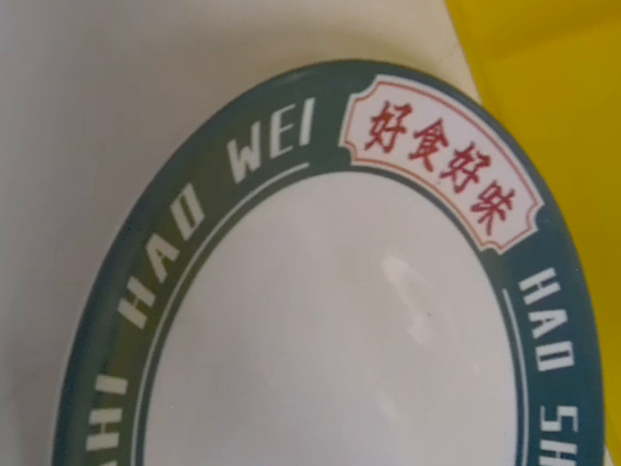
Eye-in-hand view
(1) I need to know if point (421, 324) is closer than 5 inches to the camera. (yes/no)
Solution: no
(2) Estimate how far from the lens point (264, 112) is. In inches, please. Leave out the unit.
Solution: 5.5
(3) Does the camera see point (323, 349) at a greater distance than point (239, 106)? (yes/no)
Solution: yes
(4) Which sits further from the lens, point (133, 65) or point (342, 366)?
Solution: point (342, 366)
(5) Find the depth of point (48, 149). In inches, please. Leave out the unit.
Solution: 4.7
